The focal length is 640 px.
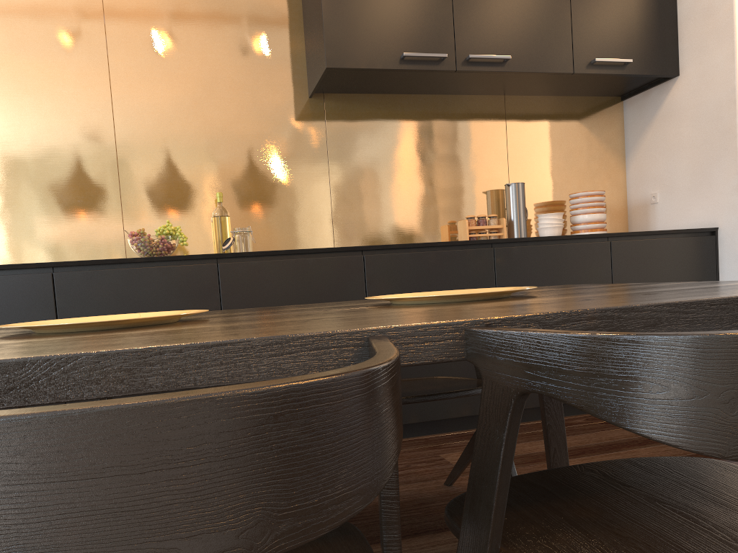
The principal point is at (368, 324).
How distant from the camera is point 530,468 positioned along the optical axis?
2359mm

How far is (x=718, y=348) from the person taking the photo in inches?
19.7

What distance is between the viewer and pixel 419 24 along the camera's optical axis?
3061 millimetres

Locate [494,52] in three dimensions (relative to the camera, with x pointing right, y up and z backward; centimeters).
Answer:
(63, 135, -317)

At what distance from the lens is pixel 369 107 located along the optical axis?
350 centimetres

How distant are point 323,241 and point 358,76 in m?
0.86

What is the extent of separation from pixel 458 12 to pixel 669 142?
4.66 feet

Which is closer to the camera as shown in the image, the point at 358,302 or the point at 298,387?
the point at 298,387

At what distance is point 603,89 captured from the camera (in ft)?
12.2

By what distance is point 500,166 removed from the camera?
146 inches

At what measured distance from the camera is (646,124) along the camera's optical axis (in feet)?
12.2

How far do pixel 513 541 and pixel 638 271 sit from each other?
273 cm

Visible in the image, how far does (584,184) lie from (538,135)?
421mm

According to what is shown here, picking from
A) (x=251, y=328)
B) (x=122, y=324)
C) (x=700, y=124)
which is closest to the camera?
(x=251, y=328)

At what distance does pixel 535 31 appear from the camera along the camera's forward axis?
10.6 ft

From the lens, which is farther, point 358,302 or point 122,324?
point 358,302

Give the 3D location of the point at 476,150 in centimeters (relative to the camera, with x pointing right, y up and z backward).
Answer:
(62, 100, -368)

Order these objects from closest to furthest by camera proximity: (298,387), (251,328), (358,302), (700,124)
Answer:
1. (298,387)
2. (251,328)
3. (358,302)
4. (700,124)

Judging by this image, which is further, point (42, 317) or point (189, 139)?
point (189, 139)

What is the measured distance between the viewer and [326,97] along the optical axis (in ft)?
11.3

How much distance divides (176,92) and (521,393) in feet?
10.1

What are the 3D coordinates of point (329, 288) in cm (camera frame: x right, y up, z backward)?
(-17, 16, -277)

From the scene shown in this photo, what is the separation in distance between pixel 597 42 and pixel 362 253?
1746mm
